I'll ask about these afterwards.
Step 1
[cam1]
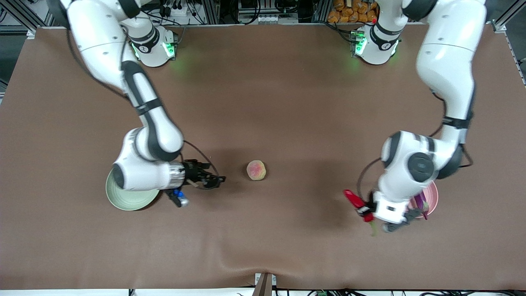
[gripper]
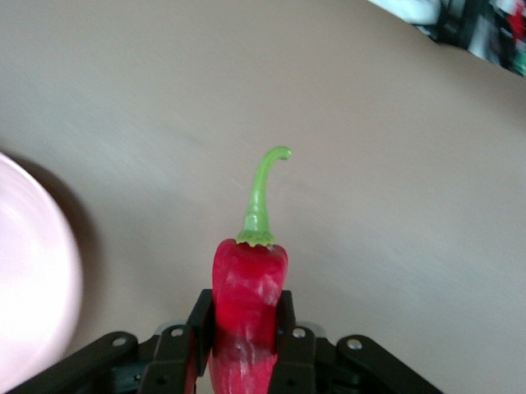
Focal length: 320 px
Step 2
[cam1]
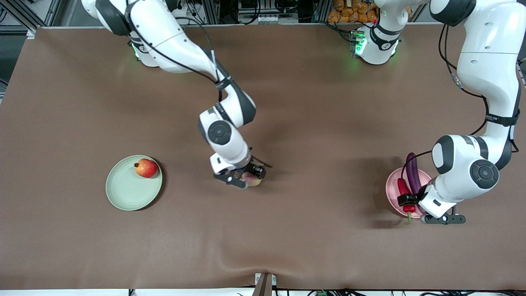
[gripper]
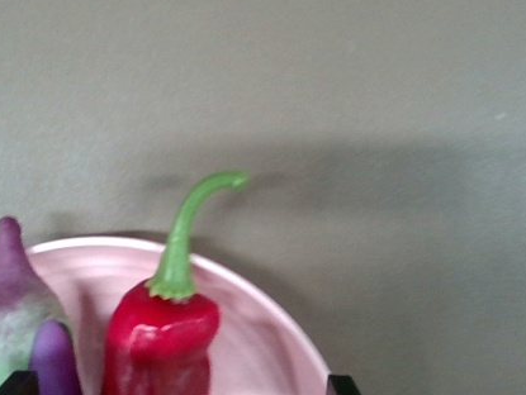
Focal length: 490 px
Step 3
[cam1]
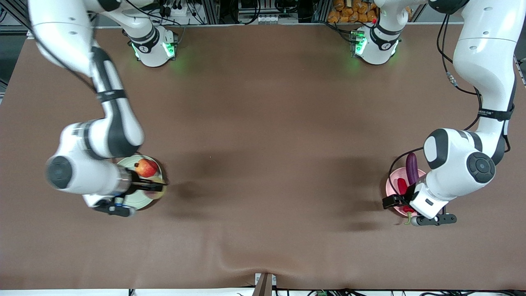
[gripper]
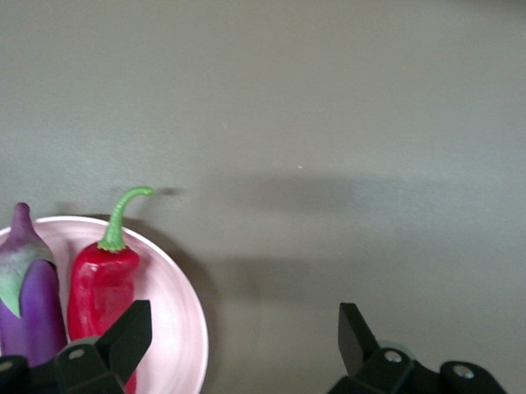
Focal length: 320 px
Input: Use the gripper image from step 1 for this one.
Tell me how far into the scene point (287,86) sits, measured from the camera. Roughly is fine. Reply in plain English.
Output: Estimated at 0.27 meters.
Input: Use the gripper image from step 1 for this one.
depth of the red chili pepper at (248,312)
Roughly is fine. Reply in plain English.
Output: Around 0.13 meters.
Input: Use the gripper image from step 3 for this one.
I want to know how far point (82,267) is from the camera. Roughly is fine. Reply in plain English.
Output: About 0.21 meters.
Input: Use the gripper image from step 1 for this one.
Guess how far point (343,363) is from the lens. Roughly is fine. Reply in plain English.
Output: Close to 0.11 meters.
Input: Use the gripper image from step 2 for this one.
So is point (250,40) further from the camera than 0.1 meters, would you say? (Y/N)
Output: Y
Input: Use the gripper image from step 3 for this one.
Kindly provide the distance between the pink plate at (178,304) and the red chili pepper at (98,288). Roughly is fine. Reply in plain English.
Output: Around 0.06 meters, point to point.
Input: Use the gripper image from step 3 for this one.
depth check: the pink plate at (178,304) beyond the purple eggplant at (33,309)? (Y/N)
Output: Y
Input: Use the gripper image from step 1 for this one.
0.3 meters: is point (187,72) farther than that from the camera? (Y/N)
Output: N
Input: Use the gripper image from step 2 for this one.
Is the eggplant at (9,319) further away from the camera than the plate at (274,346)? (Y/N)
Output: N
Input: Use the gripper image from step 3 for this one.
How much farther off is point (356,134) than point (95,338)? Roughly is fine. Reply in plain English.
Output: Point (356,134) is 0.16 meters farther back.
